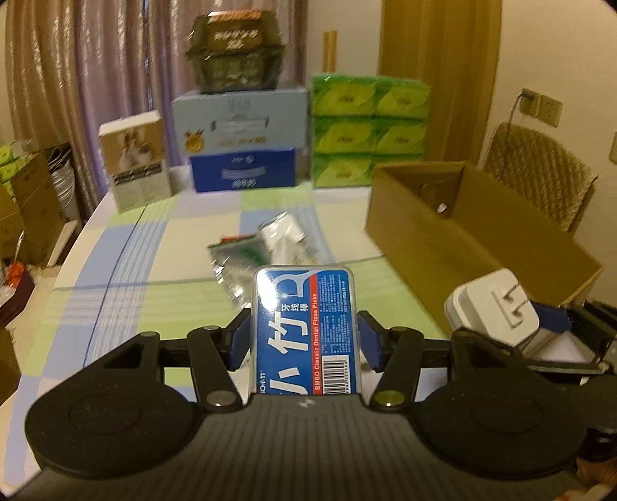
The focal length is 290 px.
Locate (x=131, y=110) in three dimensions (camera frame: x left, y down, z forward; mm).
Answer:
(918, -715, 1184)

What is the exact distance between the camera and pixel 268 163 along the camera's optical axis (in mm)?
586

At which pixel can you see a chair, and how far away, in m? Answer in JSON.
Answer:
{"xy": [540, 173], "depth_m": 0.638}

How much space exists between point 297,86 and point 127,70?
1.165 meters

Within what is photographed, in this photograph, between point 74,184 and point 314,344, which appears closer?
point 314,344

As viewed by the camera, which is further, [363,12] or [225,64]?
[363,12]

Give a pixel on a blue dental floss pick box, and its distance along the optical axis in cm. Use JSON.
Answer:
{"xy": [305, 328], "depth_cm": 13.1}

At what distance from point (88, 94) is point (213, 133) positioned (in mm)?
1216

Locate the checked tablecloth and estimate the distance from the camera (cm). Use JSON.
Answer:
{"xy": [127, 269], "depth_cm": 40.0}

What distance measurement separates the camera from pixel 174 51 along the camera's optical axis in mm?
1074

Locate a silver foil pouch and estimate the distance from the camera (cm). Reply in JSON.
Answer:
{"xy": [235, 261], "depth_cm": 36.1}

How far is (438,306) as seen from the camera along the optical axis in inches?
12.96

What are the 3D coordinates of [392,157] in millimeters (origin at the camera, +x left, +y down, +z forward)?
(-193, -200, 603)

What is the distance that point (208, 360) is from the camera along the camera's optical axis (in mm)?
78

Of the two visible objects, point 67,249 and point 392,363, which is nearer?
point 392,363

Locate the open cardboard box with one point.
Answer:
(463, 231)

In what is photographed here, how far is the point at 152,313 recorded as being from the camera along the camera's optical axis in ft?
1.107

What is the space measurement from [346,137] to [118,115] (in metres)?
1.326

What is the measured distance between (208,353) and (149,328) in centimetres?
29.9

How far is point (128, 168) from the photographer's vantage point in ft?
1.598

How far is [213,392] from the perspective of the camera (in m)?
0.062

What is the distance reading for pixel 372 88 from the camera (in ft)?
1.675

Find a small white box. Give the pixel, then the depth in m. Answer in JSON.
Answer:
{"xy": [135, 165], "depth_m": 0.492}
